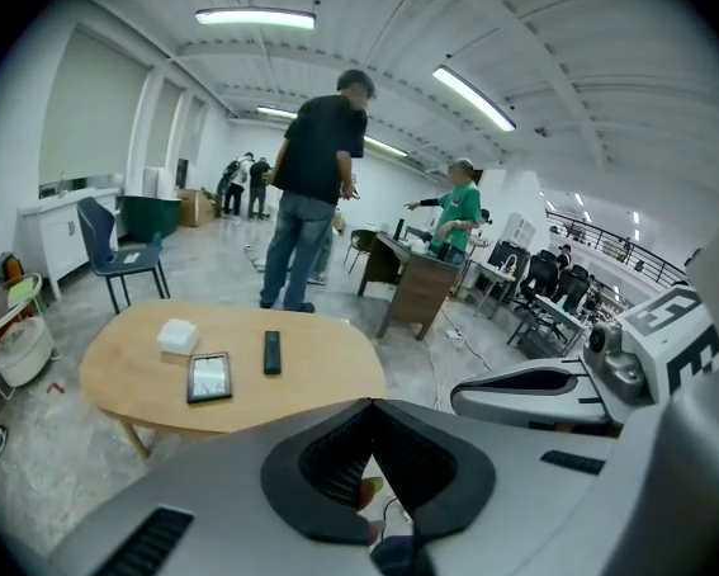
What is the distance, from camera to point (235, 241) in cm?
270.4

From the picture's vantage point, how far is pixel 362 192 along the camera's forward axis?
5.07 m

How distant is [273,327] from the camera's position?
25.86 inches

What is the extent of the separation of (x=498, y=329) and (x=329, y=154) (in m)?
3.05

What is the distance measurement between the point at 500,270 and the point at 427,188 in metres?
3.99

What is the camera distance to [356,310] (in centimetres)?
185.2

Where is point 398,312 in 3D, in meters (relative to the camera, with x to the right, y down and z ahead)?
(0.302, 0.189, 1.438)

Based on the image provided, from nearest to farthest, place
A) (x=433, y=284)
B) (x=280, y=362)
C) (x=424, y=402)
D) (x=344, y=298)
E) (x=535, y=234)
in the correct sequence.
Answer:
1. (x=280, y=362)
2. (x=424, y=402)
3. (x=433, y=284)
4. (x=344, y=298)
5. (x=535, y=234)

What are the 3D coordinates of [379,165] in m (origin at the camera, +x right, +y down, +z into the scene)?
(0.527, -3.365, 4.788)

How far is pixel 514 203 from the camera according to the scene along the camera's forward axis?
2.83 metres

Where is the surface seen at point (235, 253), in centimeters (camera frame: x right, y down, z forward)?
(-166.5, -48.8, 232.8)

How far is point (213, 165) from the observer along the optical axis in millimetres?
3681

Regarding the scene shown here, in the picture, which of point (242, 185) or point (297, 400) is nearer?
point (297, 400)

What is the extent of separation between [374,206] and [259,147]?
3.41 m

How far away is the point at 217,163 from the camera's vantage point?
3.75m

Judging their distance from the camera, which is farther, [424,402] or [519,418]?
[424,402]

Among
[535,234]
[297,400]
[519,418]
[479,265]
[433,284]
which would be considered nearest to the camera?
[519,418]

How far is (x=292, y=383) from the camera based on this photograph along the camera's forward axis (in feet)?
1.56

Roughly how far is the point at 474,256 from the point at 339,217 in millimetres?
3725

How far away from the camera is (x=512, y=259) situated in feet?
8.22

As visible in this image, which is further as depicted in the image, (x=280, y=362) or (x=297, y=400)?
(x=280, y=362)

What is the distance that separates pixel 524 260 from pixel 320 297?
10.818 feet

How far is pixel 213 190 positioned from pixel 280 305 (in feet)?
15.11
